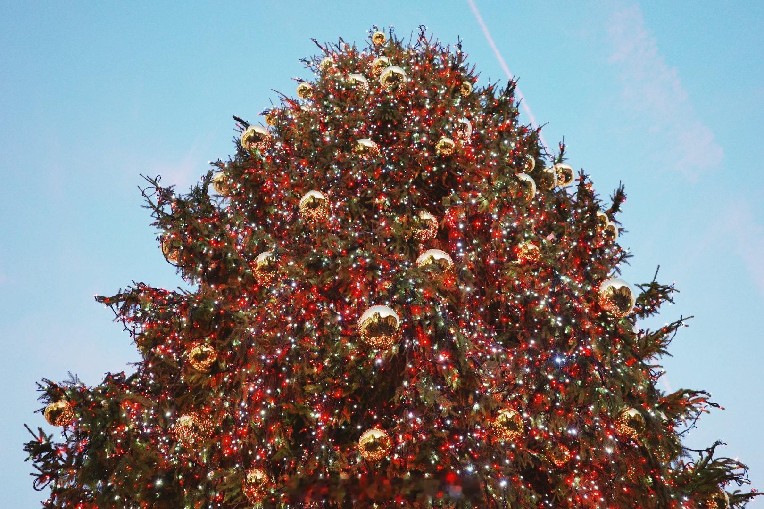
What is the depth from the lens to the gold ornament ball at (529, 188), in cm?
500.0
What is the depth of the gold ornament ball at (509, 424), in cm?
328.9
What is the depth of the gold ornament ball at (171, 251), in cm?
447.3
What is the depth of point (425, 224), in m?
4.512
